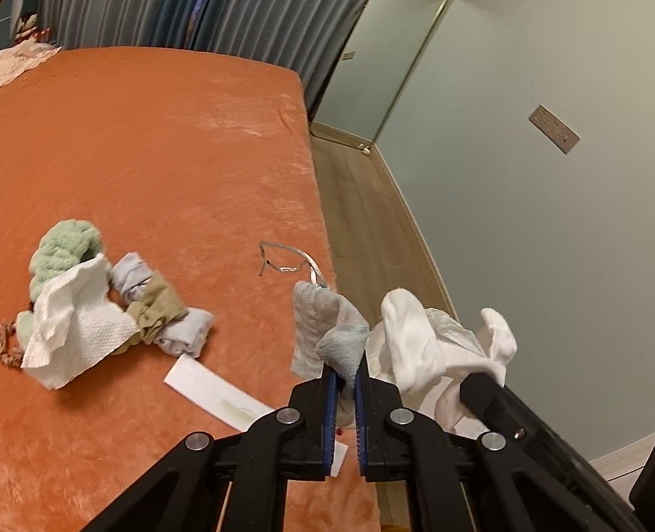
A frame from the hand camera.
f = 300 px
What's the distance to the beige scrunchie at pixel (159, 306) from the camera position, in inches? Round it. Just the number.
Answer:
11
Please tell me the depth of the flat white paper strip at pixel (214, 397) as seen from the camera. I need it in inches. Round it. Just the number.
Answer:
11
I need to know which of the surface at (287, 139) and the surface at (249, 241) is farther from the camera.
Answer:
surface at (287, 139)
Distance between the surface at (287, 139) and the flat white paper strip at pixel (214, 397) please
I need it in inches. Round it. Just the number.
Answer:
25
the camera and the surface at (356, 58) less than 100 in apart? Return a boolean.
Answer:
true
